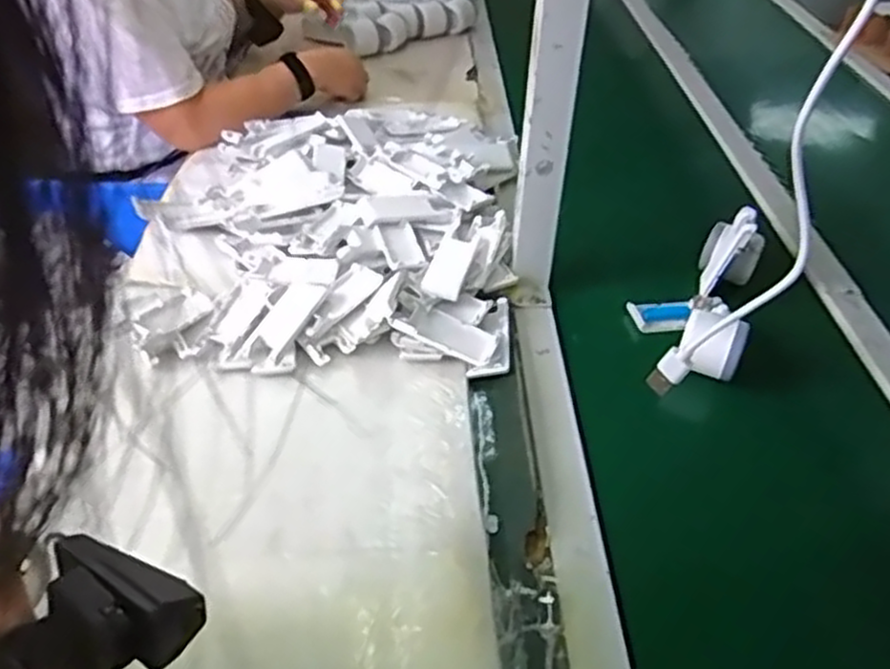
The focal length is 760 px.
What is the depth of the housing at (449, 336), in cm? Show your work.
Edge pixels: (391, 317), (487, 362)
Physical size ≈ 10.1 cm
Size in pixels = √((487 − 391)² + (362 − 317)²) = 106 px
Distance from the camera = focal length × physical size / size in pixels = 760 × 10.1 / 106 = 72.4 cm
